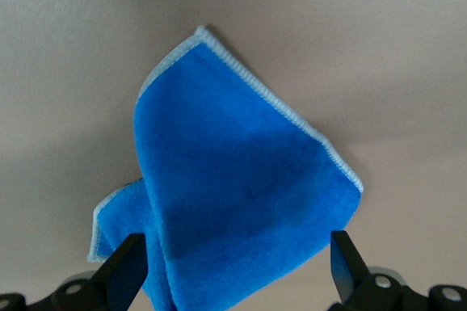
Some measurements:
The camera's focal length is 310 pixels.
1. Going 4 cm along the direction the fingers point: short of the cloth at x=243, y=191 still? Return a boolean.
false
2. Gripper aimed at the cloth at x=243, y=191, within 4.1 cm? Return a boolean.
true
